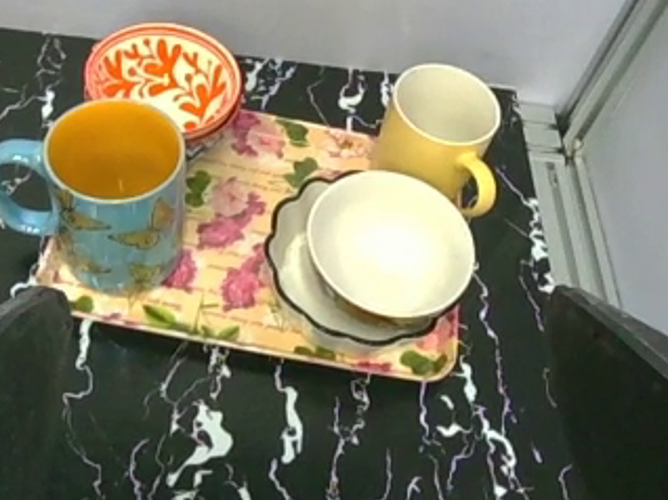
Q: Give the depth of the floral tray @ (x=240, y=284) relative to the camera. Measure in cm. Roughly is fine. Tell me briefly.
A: Its depth is about 60 cm.
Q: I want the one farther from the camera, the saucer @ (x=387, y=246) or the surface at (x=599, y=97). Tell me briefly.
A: Looks like the surface at (x=599, y=97).
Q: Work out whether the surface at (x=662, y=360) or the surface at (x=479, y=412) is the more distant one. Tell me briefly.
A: The surface at (x=479, y=412) lies farther out.
